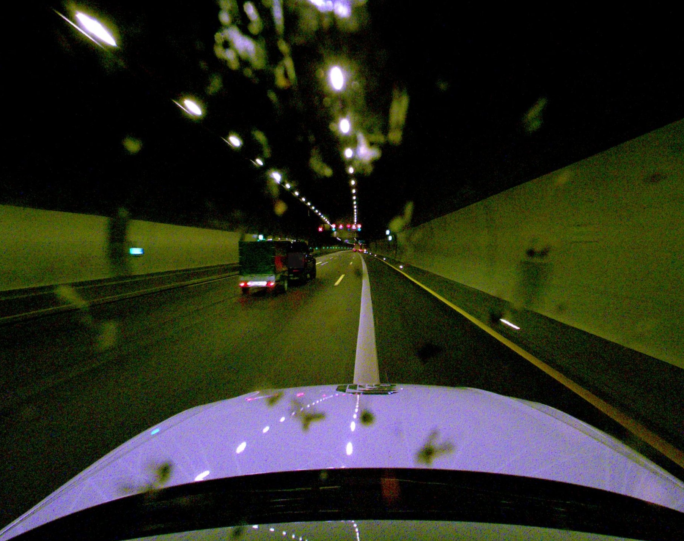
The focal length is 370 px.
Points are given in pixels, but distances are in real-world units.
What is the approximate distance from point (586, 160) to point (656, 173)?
4.66ft

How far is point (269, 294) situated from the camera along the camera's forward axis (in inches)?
495

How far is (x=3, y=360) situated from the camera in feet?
17.6

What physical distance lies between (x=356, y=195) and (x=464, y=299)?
104 feet

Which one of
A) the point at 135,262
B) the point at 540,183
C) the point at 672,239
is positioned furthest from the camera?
the point at 135,262

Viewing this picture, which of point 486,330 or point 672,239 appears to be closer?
point 672,239

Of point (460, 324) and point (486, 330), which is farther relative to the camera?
point (460, 324)

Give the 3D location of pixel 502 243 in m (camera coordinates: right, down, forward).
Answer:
(4.79, -0.79, 10.60)

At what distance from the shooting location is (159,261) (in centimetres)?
2323

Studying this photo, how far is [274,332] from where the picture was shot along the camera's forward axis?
6.77m

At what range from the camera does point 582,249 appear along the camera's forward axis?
656 centimetres

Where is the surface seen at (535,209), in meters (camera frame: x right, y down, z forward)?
(4.53, -1.41, 8.27)

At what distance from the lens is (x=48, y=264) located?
15.4 metres

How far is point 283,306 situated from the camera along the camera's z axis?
990 centimetres

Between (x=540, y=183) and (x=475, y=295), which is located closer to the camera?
(x=540, y=183)

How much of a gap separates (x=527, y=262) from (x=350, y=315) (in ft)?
15.1

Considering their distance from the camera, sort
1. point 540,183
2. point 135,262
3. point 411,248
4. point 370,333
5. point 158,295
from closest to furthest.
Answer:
point 370,333, point 540,183, point 158,295, point 135,262, point 411,248

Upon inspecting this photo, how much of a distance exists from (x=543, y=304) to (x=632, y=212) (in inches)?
120

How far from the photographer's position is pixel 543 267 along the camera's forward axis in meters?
8.11

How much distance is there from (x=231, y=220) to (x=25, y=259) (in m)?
20.2

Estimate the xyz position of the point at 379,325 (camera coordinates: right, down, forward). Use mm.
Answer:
(769, 1050, 7232)

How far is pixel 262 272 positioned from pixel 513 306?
684 centimetres

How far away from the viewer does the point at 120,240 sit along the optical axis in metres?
19.9
